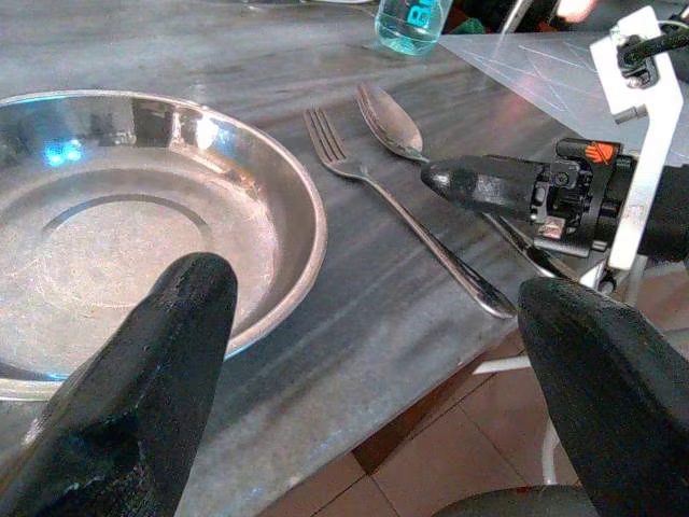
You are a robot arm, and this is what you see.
Operator: Depth of the point at x=143, y=194 from the viewer?
Robot: 20.7 cm.
Operator: What distance is the point at x=45, y=110 from the camera at?
Robot: 19.5 cm.
Operator: I'd like the distance from the camera to the point at x=183, y=287.
Robot: 7.9 cm.
Operator: Please tell me the depth of the point at x=272, y=357 as seen from the camera.
Robot: 17.3 cm.
Operator: the camera and the point at x=95, y=279 more than 8.4 cm apart?
Robot: Yep.
Operator: In terms of distance from the camera, by what margin does the point at x=497, y=95 exceed the point at x=470, y=218?
Robot: 16.0 cm.
Operator: Determine the distance from the point at x=470, y=218 to the point at x=272, y=357.
Robot: 15.4 cm.
Operator: What is the distance between the point at x=143, y=194 and the point at x=95, y=279, measured point to point?
Robot: 5.1 cm.
